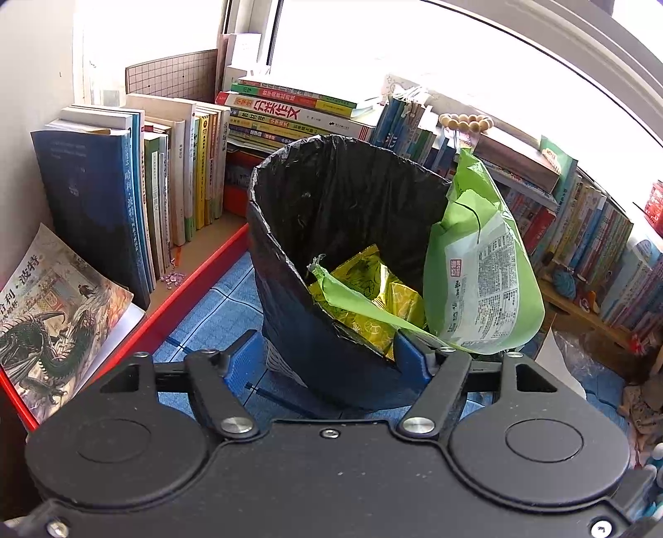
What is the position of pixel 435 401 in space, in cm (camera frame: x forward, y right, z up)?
(6.8, 2.6, -3.4)

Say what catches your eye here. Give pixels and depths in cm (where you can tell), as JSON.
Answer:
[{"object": "yellow wrapper", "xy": [373, 290]}, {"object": "pale green wrapper", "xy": [352, 298]}, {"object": "magazine", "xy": [54, 315]}, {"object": "big green bag", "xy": [481, 282]}, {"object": "black liner", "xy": [290, 315], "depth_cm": 21.0}]

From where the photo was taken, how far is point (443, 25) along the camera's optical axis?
525 millimetres

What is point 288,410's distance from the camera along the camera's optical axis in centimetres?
34.4

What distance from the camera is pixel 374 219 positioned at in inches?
16.42

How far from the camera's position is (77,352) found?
258 millimetres

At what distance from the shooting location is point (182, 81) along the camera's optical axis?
1.711 feet

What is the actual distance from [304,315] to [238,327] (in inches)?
9.84

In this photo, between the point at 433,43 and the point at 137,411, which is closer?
the point at 137,411

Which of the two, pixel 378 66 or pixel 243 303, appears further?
pixel 378 66

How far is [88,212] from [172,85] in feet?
1.18

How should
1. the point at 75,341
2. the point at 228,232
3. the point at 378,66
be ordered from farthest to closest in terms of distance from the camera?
the point at 378,66, the point at 228,232, the point at 75,341

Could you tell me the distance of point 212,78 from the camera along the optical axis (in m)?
0.59

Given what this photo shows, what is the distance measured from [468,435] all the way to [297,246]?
35.0 centimetres

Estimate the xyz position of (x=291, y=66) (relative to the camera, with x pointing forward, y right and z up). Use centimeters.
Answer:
(71.1, -10.4, 53.2)

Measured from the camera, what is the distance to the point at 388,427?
0.197 feet

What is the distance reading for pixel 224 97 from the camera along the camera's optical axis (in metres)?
0.49

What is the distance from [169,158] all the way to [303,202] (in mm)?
229
